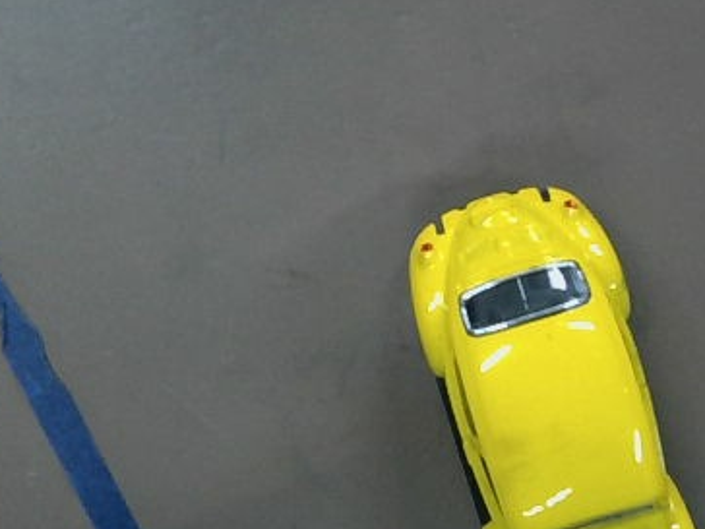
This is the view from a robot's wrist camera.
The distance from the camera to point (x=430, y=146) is 21.0 cm.
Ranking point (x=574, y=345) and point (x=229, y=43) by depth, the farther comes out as point (x=229, y=43).
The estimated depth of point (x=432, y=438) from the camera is 21.7 cm.
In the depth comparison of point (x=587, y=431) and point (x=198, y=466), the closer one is point (x=587, y=431).
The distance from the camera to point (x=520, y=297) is 18.0 cm.
